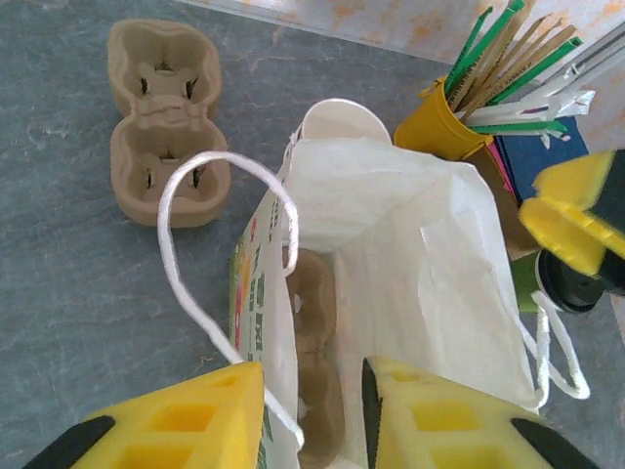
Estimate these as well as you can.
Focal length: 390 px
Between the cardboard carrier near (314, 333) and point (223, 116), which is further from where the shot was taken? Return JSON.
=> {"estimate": "point (223, 116)"}
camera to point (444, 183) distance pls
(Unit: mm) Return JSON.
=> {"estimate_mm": 244}
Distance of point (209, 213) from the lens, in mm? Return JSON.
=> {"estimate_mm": 366}
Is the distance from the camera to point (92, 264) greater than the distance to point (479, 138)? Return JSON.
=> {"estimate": false}
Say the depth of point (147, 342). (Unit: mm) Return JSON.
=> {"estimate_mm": 377}
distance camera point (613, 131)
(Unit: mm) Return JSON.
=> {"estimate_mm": 688}
